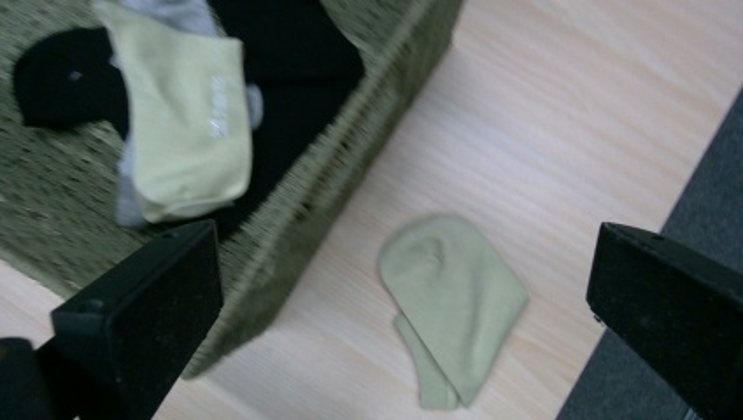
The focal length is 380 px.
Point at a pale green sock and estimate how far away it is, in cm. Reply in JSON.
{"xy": [451, 303], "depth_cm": 26.7}
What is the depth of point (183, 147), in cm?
25.1
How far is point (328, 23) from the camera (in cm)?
28.3
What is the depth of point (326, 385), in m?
0.265
